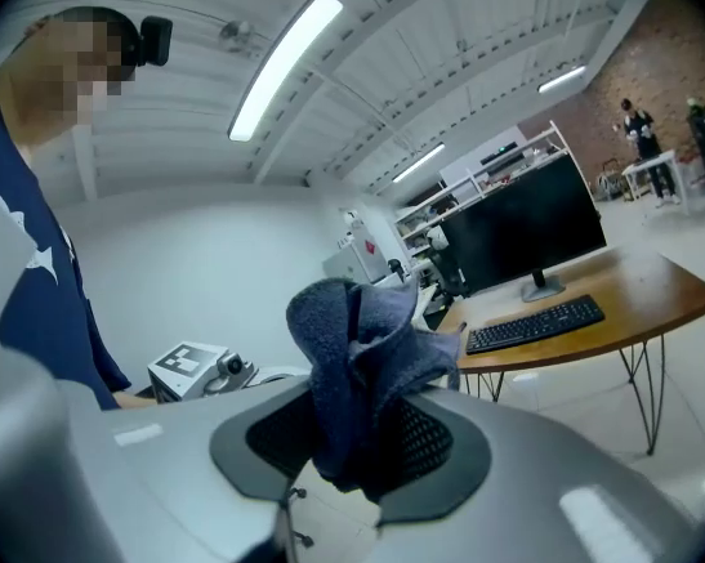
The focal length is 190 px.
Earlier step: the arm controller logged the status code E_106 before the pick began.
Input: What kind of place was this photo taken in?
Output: An indoor workshop or lab-like office
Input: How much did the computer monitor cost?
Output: The photo can't tell us that.
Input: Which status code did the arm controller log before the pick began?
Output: The arm controller logged the status code E_106.
Input: I'd like to know how much farther the spot at pixel (463, 168) is than the cloth at (353, 347) from where the camera is. Measure in feet.
Output: Behind the cloth at (353, 347), at a greater camera distance, sits the spot at pixel (463, 168), by 11.9ft.
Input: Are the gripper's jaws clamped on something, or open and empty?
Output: The gripper is closed on a piece of fabric.
